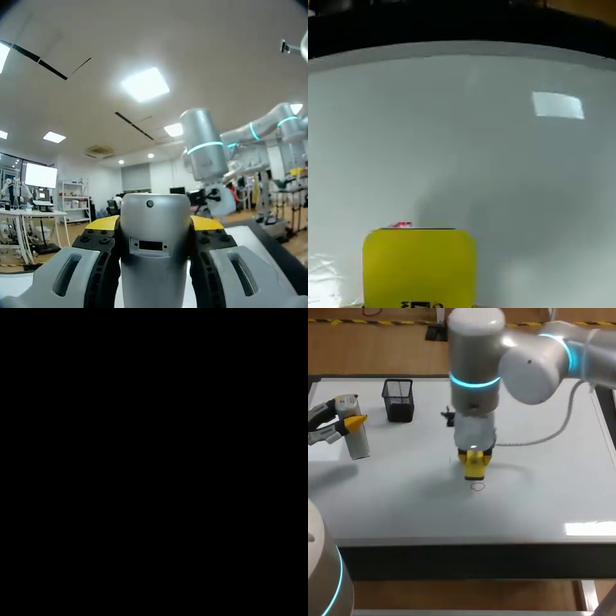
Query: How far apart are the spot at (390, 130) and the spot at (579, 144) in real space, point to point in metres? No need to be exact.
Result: roughly 0.15 m
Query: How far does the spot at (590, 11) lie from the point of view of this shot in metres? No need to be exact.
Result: Close to 1.19 m.
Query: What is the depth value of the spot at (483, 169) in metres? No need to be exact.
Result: 0.18 m, roughly.
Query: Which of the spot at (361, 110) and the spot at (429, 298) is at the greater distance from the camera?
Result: The spot at (361, 110), by depth.
